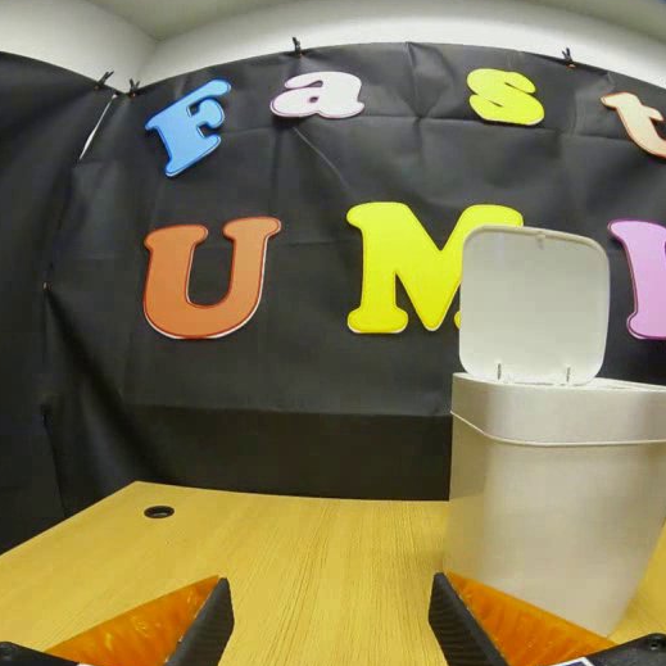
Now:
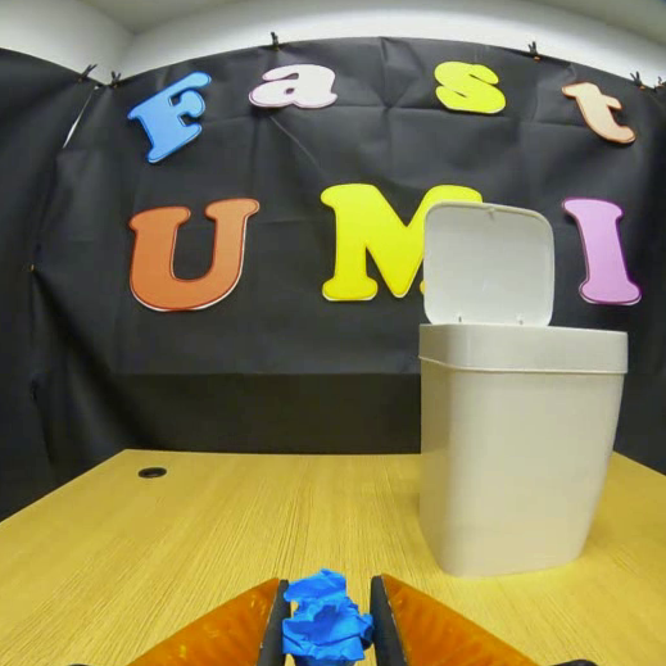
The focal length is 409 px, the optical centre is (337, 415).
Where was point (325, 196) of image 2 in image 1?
[351, 216]
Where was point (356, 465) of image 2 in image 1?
[378, 513]
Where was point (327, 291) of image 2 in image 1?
[353, 322]
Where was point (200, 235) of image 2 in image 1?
[218, 256]
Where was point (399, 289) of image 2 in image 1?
[432, 321]
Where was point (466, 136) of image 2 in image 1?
[503, 150]
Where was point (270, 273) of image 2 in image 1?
[291, 300]
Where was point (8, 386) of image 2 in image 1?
[16, 410]
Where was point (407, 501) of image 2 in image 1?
[431, 559]
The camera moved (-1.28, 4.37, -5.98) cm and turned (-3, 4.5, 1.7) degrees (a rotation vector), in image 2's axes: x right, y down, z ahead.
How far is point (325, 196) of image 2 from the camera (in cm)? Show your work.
Same point in image 1: (351, 216)
Lens distortion: too large to triangulate
Estimated depth: about 72.5 cm
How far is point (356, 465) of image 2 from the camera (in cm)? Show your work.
Same point in image 1: (378, 513)
Lens distortion: too large to triangulate
Estimated depth: about 69.6 cm
